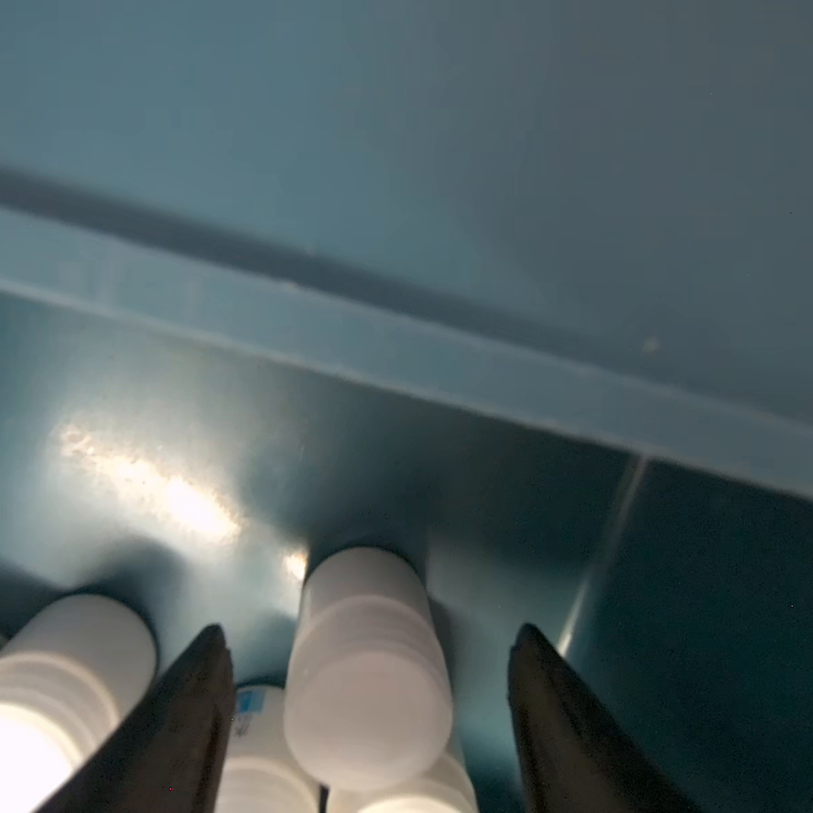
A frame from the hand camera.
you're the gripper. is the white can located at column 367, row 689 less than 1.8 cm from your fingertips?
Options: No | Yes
Yes
